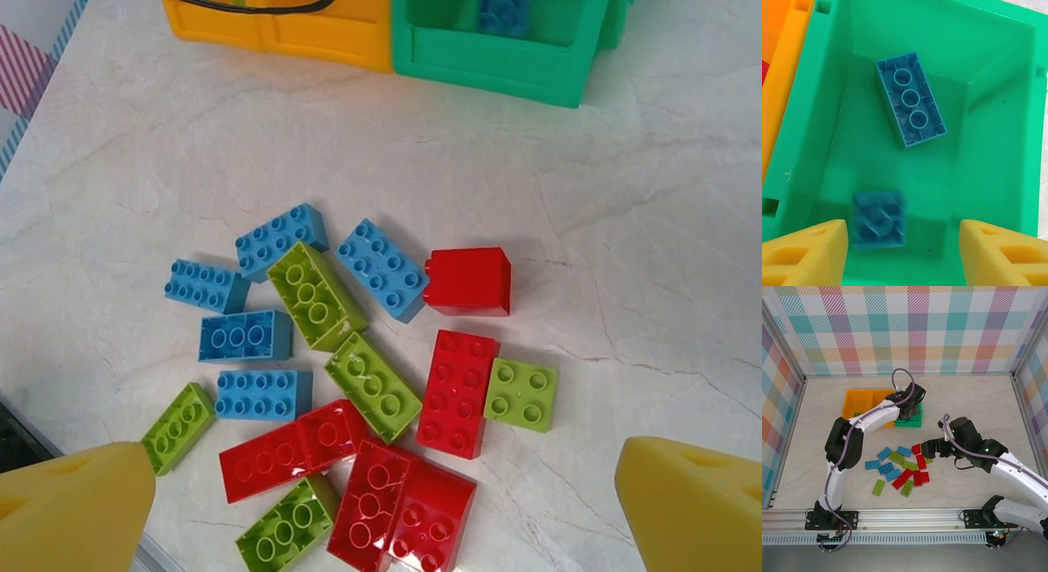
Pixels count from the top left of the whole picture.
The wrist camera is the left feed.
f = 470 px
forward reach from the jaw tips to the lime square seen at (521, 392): 4.7 inches
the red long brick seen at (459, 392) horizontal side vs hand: Right
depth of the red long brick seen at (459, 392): 9.8 inches
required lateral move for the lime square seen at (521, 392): Right
